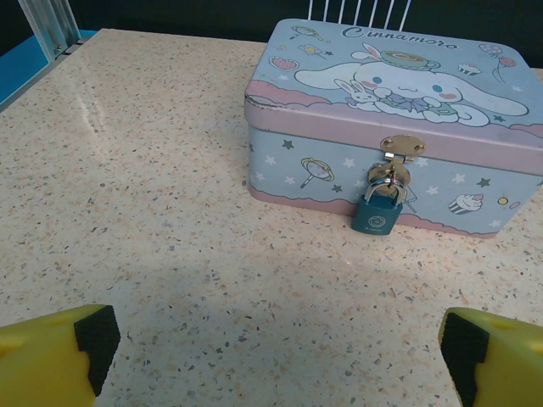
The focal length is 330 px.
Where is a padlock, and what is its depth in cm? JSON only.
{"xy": [377, 212], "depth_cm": 19.6}
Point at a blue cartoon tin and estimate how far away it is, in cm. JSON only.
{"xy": [334, 89], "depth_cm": 18.4}
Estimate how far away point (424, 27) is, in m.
0.392
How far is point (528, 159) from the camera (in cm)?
16.4
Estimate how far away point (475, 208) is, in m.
0.195
